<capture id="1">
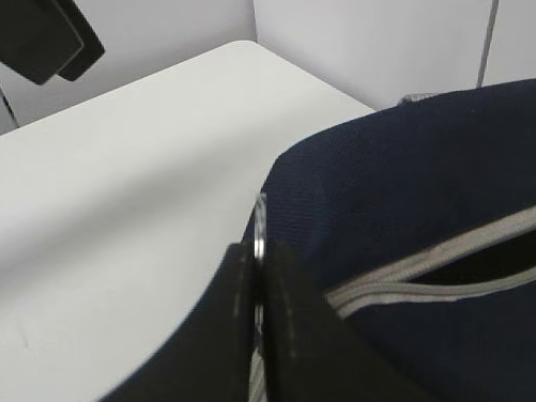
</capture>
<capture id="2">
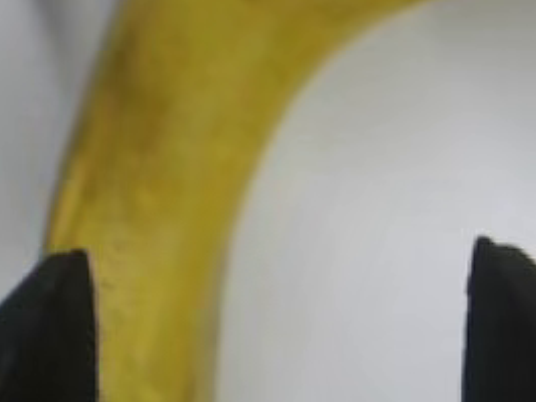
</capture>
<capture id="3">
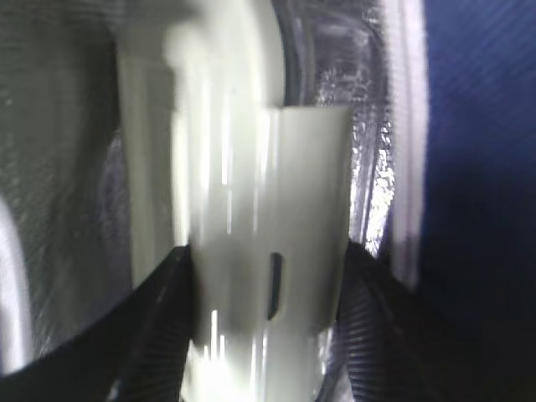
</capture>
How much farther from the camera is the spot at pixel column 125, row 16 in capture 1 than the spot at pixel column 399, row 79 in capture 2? 50.9cm
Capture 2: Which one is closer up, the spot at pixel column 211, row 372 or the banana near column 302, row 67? the banana near column 302, row 67
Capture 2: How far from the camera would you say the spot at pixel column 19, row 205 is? ~21.8cm
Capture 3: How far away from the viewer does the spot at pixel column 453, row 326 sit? ~7.7cm
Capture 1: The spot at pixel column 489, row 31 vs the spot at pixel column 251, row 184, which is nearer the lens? the spot at pixel column 489, row 31
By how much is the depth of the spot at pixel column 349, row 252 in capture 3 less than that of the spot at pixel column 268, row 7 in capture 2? 4.9cm
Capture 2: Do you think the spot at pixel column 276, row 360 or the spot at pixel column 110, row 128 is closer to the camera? the spot at pixel column 110, row 128
